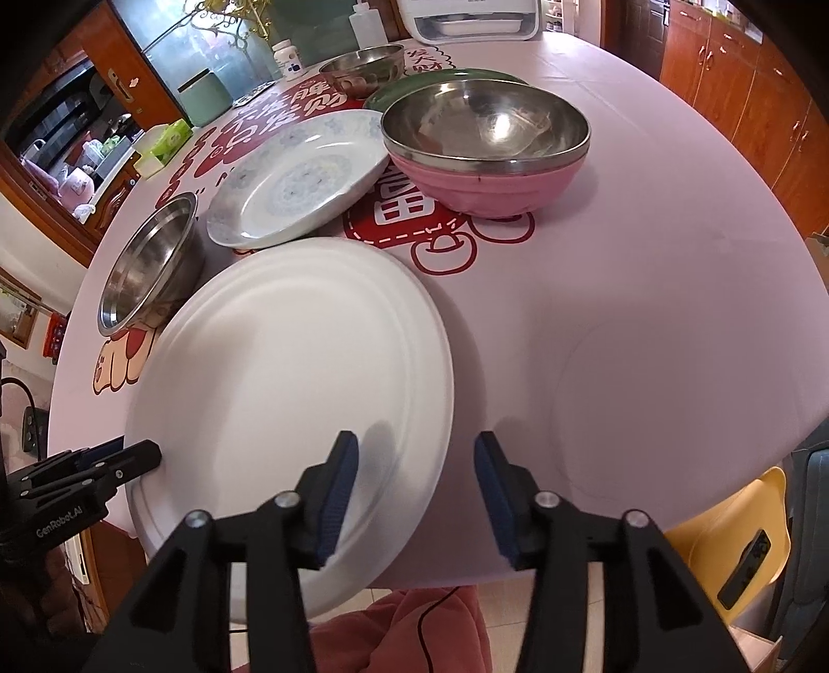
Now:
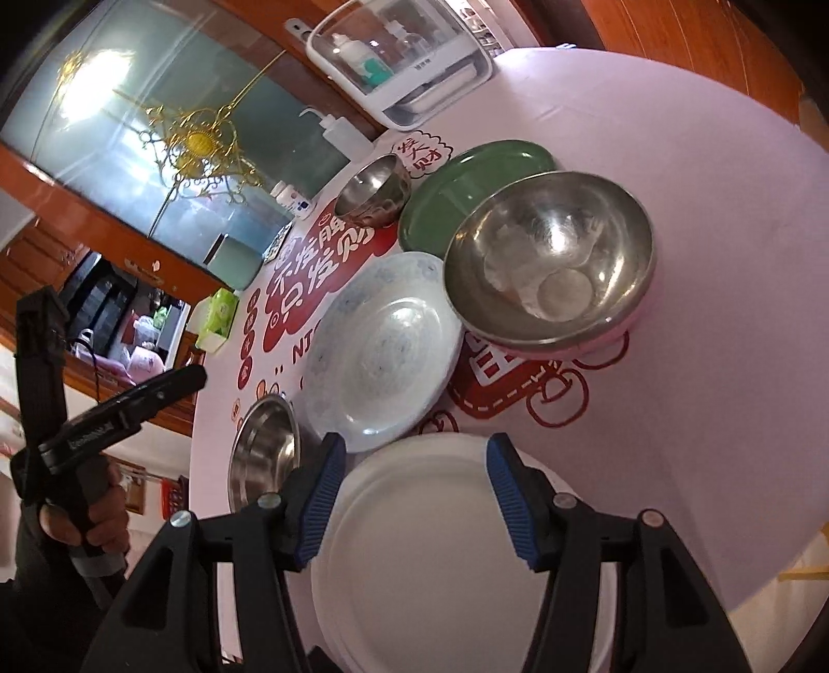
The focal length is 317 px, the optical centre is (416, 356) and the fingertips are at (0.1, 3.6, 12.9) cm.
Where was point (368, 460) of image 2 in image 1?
[243, 261]
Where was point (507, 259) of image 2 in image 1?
[448, 122]
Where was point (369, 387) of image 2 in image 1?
[274, 206]
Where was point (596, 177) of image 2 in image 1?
[562, 100]
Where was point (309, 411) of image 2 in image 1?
[209, 216]
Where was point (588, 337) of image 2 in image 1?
[491, 169]
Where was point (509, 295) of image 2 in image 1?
[433, 145]
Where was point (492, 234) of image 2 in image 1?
[446, 102]
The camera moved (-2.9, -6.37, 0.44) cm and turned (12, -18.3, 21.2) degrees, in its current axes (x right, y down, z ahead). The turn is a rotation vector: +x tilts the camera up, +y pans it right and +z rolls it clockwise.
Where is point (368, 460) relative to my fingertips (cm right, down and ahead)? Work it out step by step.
In image 1: (243, 261)
Lens distortion: too large to triangulate
Depth ≈ 22.9 cm
Right of the camera ≈ -3.6 cm
Down from the camera ≈ 7.8 cm
Offset = (right, down, depth) − fingertips = (-3.6, 7.8, 22.9) − (0.1, 3.6, 12.9) = (-3.7, 4.2, 10.0) cm
If I closed now, would that point be between the fingertips? no
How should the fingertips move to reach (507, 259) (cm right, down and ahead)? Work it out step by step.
In image 1: (448, 122)
Lens distortion: too large to triangulate
Depth ≈ 18.1 cm
Right of the camera ≈ 5.6 cm
Down from the camera ≈ -5.9 cm
Offset = (right, down, depth) − fingertips = (5.6, -5.9, 18.1) − (0.1, 3.6, 12.9) = (5.5, -9.5, 5.2) cm
If I closed now, would that point be between the fingertips? no
